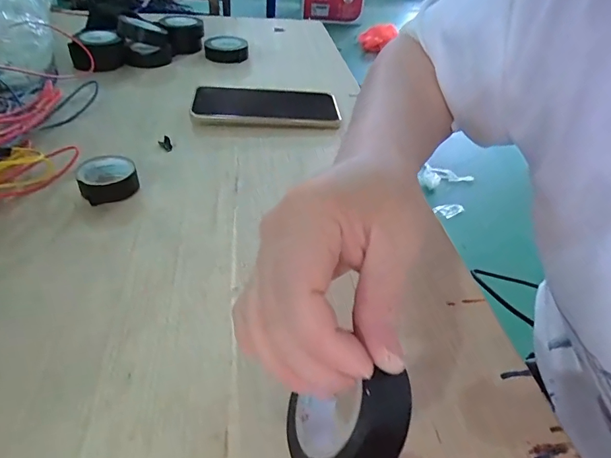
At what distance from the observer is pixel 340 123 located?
47.5 cm

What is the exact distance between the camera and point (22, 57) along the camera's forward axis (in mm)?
483

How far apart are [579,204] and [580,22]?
8.9 cm

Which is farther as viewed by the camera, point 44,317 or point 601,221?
point 44,317

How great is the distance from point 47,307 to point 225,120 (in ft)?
0.838

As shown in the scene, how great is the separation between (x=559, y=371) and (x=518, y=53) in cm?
20.3

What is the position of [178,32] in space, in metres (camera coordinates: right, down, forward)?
(-0.179, -0.278, 0.607)

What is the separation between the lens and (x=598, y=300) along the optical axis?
0.700ft

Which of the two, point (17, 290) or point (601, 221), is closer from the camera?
point (601, 221)

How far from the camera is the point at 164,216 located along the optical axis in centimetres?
34.0

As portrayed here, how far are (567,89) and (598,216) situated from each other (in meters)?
0.066

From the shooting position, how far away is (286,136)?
45.4 cm

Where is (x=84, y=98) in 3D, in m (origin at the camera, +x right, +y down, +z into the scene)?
(-0.245, -0.144, 0.475)

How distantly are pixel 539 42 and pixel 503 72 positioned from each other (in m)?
0.026

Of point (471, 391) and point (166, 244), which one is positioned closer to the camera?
point (471, 391)

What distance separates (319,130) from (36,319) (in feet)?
1.038

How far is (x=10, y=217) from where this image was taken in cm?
32.3

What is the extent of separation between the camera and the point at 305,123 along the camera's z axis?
463 mm

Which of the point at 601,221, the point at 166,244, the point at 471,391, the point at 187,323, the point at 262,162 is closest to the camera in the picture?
the point at 601,221

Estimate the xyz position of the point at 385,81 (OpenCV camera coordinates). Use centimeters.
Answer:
(5.8, -10.7, 31.2)

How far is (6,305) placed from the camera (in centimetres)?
26.4

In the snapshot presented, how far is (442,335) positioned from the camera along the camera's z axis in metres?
0.262

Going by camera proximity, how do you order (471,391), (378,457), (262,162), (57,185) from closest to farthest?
(378,457), (471,391), (57,185), (262,162)
